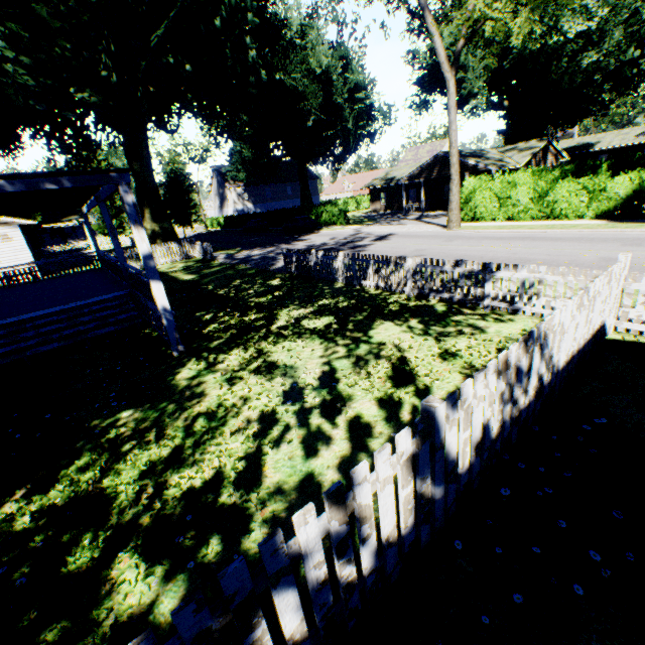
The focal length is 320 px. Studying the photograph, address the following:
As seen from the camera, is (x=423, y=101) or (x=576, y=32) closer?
(x=576, y=32)

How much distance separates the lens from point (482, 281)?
850 cm

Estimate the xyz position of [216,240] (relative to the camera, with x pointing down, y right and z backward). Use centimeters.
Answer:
(-1020, -1321, -4006)

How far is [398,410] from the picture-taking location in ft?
17.4

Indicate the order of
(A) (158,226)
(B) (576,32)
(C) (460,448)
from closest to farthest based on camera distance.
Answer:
(C) (460,448) < (A) (158,226) < (B) (576,32)

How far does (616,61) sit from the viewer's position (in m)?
32.9

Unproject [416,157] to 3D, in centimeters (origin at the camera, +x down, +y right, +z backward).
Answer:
(-3829, 2190, -7494)

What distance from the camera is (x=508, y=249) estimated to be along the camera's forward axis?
48.9 feet

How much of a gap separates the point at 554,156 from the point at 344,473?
4562 centimetres

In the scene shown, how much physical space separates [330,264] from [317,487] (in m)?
10.2

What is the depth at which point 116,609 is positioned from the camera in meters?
3.12

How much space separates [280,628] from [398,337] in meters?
5.83

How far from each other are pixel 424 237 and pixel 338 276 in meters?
10.7

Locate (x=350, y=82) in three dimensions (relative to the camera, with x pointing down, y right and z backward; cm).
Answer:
(-3277, 378, -4397)

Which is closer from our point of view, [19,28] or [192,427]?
[192,427]

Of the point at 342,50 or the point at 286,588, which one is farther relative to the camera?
the point at 342,50

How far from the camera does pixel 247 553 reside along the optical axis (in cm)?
345

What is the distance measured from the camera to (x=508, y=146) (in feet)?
117

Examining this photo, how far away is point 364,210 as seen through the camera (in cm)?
5816

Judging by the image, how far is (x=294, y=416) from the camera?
5.52 m

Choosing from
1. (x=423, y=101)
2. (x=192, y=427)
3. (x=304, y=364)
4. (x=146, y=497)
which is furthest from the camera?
(x=423, y=101)

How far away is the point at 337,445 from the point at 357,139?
180ft

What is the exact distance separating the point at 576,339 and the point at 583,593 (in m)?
3.63
